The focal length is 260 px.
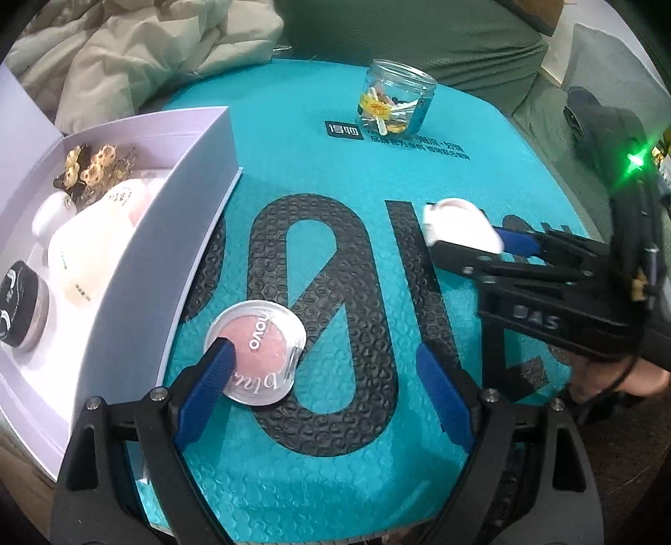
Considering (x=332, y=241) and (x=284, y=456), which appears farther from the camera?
(x=332, y=241)

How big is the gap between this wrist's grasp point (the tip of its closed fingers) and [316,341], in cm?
1.0

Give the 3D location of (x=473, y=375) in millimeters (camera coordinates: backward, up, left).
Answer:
(-136, -67, -92)

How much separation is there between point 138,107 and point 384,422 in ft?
1.436

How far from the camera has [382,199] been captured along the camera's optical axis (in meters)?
0.200

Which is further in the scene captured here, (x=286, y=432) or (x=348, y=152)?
(x=348, y=152)

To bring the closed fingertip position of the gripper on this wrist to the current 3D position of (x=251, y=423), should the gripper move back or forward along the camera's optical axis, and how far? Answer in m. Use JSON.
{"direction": "back", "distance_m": 0.023}

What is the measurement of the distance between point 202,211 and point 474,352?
0.630ft

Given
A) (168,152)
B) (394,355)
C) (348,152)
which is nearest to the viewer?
(394,355)

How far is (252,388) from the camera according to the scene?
10.9 centimetres

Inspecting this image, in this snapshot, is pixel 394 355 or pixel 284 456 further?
pixel 394 355

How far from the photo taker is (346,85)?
1.063 ft

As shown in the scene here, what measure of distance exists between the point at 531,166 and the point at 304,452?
488 mm

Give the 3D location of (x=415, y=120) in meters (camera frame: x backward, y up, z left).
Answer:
(-0.235, 0.162, -0.093)

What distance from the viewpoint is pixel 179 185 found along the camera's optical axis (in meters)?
0.106

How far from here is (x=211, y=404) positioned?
0.264ft

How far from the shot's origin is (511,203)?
24.1 cm

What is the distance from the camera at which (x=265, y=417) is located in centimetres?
11.1

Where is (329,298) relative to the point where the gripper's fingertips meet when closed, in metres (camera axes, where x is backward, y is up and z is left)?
(-0.021, 0.018, 0.000)

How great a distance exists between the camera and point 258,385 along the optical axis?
110 mm

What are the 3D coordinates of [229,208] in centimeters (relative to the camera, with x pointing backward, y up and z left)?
(-17.2, 4.4, 7.1)

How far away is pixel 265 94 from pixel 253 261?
258 millimetres

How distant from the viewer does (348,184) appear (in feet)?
0.665

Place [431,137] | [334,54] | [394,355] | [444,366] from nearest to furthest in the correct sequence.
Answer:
1. [444,366]
2. [394,355]
3. [431,137]
4. [334,54]

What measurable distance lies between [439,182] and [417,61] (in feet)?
1.468

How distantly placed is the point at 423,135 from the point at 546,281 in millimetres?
253

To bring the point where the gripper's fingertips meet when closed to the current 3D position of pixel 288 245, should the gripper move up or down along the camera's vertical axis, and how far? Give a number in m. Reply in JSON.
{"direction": "up", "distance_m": 0.051}
